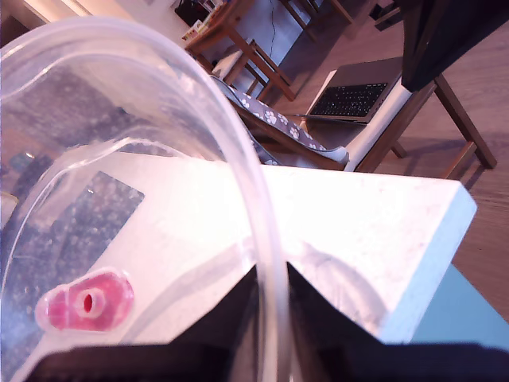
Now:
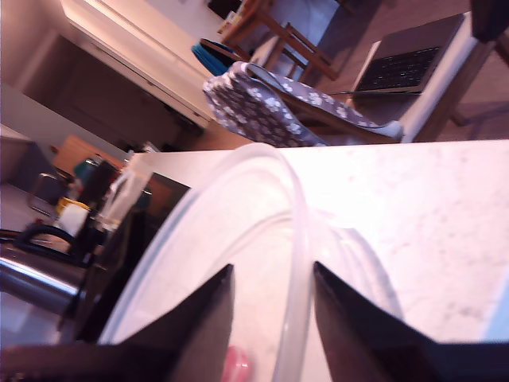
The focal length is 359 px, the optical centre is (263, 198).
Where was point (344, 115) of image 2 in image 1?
[296, 136]
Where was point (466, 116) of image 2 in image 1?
[406, 149]
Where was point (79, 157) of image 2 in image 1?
[19, 146]
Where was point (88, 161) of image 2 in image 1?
[28, 152]
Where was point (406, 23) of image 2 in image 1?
[362, 57]
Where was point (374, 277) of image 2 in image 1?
hidden
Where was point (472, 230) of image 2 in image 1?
[379, 250]
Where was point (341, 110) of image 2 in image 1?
[294, 131]
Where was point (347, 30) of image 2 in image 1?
[308, 55]
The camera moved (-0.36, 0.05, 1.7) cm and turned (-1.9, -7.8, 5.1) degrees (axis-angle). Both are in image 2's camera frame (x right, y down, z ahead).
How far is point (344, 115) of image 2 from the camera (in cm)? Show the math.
Same point in image 1: (296, 136)
Lens distortion: small
With the camera's turn undone = (296, 136) rotated by (1.9, 7.8, -5.1) degrees = (340, 117)
Parallax in x = 340 − 344 = -4 px, too small to triangulate
Depth ≈ 79.4 cm
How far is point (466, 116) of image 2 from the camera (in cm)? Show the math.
Same point in image 1: (406, 149)
Lens distortion: small
With the camera's turn undone = (406, 149) rotated by (1.9, 7.8, -5.1) degrees = (461, 117)
Parallax in x = 461 − 466 = -5 px, too small to triangulate
Depth ≈ 132.0 cm
